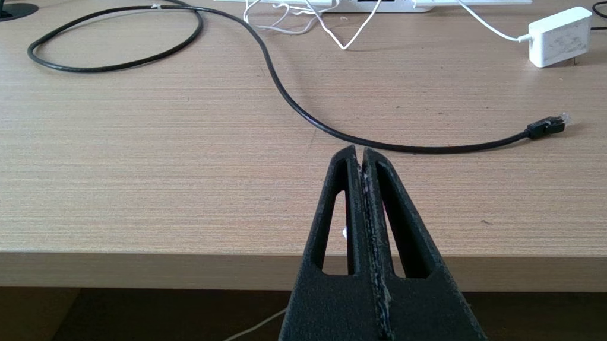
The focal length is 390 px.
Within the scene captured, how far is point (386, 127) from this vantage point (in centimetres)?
33.1

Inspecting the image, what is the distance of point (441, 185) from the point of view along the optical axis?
27.5cm

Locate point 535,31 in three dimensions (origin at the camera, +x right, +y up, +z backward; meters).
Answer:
(0.245, 0.148, -0.394)

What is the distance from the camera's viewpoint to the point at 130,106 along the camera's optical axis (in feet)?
1.20

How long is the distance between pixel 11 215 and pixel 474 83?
41.9 centimetres

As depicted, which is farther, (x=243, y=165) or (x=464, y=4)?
(x=464, y=4)

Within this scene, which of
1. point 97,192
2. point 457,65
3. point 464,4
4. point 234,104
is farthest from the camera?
point 464,4

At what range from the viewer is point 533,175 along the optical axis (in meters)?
0.28

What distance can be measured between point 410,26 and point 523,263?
0.38m

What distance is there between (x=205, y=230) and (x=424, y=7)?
0.46m

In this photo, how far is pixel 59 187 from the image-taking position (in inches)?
11.64

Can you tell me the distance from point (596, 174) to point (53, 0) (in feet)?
2.43

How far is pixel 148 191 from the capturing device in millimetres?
286

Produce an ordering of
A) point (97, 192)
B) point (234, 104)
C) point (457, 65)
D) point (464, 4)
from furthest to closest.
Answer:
point (464, 4)
point (457, 65)
point (234, 104)
point (97, 192)

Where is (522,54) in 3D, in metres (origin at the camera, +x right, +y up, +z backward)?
(0.260, 0.139, -0.444)

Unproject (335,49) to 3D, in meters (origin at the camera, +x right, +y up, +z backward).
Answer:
(0.038, 0.144, -0.458)

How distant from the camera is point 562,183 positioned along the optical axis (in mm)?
274

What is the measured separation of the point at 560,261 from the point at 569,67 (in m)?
0.29

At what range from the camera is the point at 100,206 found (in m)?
0.28

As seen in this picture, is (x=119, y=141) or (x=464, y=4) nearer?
(x=119, y=141)

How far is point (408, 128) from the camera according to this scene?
1.088 feet

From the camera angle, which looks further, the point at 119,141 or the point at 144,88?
the point at 144,88

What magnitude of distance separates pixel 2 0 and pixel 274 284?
0.64 m
